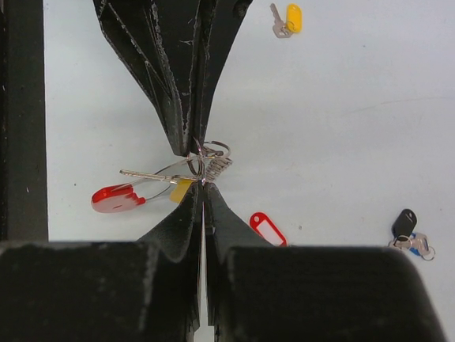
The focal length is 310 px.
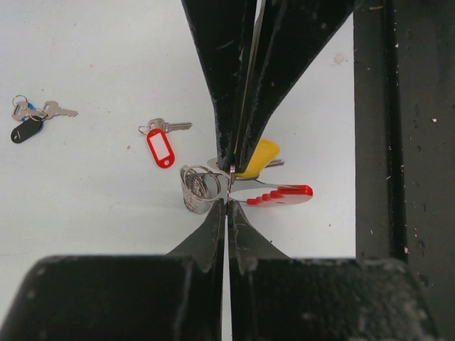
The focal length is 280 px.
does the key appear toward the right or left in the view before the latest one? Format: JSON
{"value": "right"}
